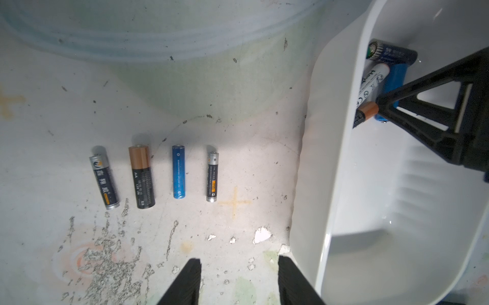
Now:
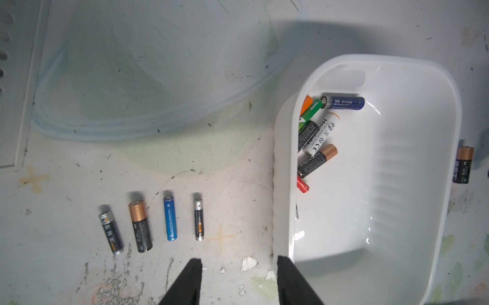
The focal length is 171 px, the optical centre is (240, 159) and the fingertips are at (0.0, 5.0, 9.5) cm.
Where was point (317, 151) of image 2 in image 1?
[356, 109]
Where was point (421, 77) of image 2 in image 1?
out of view
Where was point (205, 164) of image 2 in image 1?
[224, 111]
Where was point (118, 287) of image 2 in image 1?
[110, 249]
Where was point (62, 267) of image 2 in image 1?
[41, 219]
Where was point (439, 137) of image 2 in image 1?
out of view
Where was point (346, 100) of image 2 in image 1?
[398, 50]
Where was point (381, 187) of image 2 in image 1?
[415, 163]
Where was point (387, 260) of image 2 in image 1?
[413, 242]
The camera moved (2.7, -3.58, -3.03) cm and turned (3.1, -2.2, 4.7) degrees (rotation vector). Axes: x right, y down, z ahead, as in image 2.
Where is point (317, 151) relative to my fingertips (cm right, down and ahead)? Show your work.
Same point in image 1: (356, 109)
Lens distortion: small
Corrected for the turn = (356, 109) rotated by (-3.1, 2.2, -4.7) degrees = (360, 108)
Parallax in x = 360 - 317 = 43 px
Pixels from centre = 360 - 240 = 120 px
Depth = (focal length * move right - pixels from centre * move ahead) / parallax = (171 * 2.7 - 120 * (-3.03)) / 43 = (461.7 - (-363.6)) / 43 = 825.3 / 43 = 19.2 cm
Right of the camera = (x - centre x) * depth / focal length = (317 - 240) * 19.2 / 171 = 8.6 cm
Down from the camera = (y - centre y) * depth / focal length = (151 - 159) * 19.2 / 171 = -0.9 cm
From the fingertips = (right, down, depth) - fingertips = (8.6, -0.9, 19.2) - (0.0, 5.0, 9.5) = (8.6, -5.9, 9.7) cm
Between the fingers? no
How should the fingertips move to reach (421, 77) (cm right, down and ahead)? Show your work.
Same point in image 1: out of view, so can't triangulate
Depth by eye: about 14.5 cm
Right of the camera: about 15.4 cm
Down from the camera: about -6.6 cm
From the fingertips = (right, down, depth) - fingertips = (15.4, -6.6, 14.5) - (0.0, 5.0, 9.5) = (15.4, -11.6, 5.0) cm
Between the fingers? no
